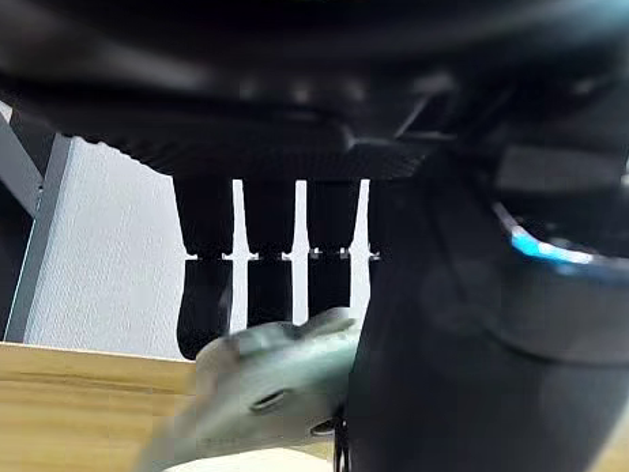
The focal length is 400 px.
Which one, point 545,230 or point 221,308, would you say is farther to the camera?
point 221,308

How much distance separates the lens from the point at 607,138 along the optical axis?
2.03 inches

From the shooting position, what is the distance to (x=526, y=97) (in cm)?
5.2

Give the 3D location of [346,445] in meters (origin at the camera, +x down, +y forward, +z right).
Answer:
(0.034, 0.064, 0.005)

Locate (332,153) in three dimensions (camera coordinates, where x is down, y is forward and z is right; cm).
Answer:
(-1.4, 7.0, 0.3)

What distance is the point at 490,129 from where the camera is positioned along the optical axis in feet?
0.177

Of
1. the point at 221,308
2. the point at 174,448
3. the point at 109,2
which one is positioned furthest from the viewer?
the point at 221,308

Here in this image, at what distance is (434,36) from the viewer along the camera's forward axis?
47 millimetres

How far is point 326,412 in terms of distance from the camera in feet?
0.290

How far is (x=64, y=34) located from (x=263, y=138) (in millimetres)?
26

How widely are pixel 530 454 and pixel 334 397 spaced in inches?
1.67

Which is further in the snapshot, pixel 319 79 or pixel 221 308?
pixel 221 308

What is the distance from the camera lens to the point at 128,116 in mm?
56

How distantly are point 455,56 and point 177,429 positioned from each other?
104 mm

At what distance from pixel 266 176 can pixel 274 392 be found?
46mm

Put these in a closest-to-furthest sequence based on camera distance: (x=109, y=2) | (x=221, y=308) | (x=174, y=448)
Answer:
(x=109, y=2) → (x=174, y=448) → (x=221, y=308)

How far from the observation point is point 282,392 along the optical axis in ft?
0.271

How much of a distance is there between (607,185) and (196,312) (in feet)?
0.384

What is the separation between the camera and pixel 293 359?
0.269 ft

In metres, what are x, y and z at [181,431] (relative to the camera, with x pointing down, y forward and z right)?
(0.051, 0.102, -0.035)

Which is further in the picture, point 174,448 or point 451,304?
point 174,448

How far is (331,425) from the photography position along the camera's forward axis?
0.088 meters

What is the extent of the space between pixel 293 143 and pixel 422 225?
23 mm
